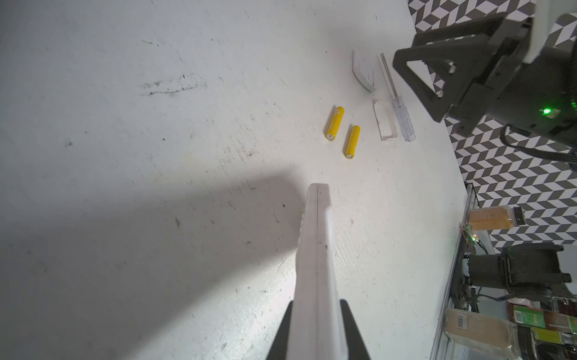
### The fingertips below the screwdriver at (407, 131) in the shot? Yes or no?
Yes.

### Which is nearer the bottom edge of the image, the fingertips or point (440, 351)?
Point (440, 351).

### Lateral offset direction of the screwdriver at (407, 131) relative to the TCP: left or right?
Right.

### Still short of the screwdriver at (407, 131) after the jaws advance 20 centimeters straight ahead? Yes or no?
Yes.

